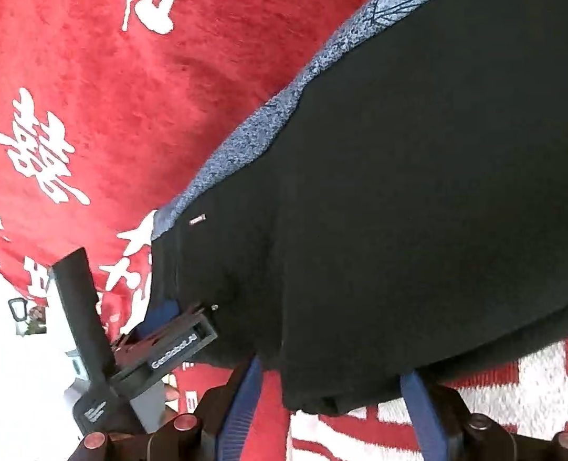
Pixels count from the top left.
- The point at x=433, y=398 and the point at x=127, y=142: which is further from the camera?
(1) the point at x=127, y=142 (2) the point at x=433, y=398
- (1)
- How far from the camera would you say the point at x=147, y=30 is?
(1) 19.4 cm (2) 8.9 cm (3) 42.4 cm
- (1)
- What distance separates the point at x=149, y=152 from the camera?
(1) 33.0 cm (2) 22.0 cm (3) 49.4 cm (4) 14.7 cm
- (1)
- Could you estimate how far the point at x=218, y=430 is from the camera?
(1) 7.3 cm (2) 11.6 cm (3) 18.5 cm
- (1)
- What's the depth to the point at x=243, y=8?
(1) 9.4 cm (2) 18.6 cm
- (2)
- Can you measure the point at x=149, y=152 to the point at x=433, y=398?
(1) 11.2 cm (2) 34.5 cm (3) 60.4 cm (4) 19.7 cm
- (2)
